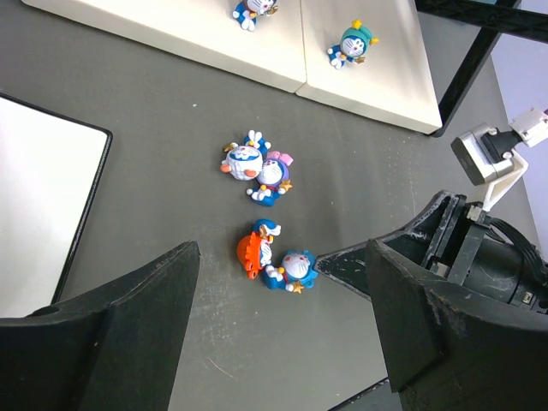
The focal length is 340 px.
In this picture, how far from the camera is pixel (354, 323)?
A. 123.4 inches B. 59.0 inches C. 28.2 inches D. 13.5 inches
D.
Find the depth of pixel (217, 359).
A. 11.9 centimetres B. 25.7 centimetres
B.
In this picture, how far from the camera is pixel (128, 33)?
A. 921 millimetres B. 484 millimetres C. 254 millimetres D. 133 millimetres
C.
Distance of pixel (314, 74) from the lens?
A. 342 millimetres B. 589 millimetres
A.
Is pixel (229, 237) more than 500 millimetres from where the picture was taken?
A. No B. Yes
A.
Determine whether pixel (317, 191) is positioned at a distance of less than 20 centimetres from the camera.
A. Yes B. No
B.
